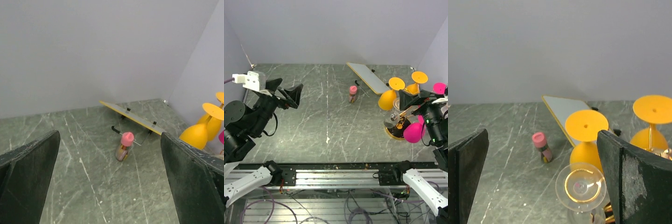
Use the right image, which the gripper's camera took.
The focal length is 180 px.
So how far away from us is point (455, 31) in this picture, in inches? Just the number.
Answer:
27.9
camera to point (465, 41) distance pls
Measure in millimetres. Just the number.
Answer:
735
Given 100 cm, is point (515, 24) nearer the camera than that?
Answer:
Yes
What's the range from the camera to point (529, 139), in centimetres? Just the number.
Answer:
73.5
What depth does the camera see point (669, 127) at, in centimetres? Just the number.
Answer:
67.3
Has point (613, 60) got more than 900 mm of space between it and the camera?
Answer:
No
